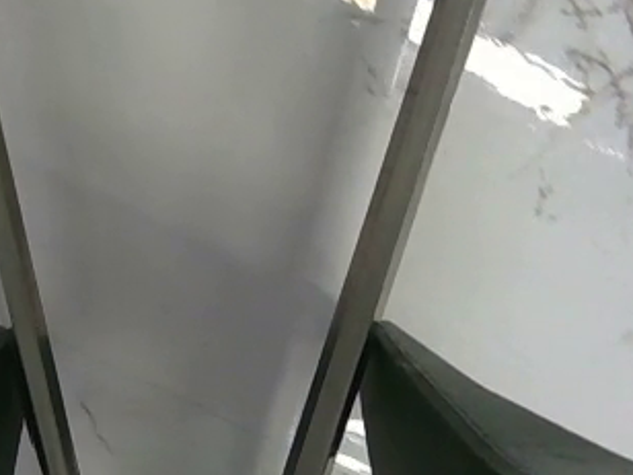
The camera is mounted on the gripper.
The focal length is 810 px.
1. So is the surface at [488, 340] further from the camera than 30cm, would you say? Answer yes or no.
No.
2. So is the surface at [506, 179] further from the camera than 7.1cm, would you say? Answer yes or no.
Yes.
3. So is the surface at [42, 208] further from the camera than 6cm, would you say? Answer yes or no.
Yes.
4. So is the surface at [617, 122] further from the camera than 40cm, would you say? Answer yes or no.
No.
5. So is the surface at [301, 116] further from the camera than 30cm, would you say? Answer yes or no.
No.
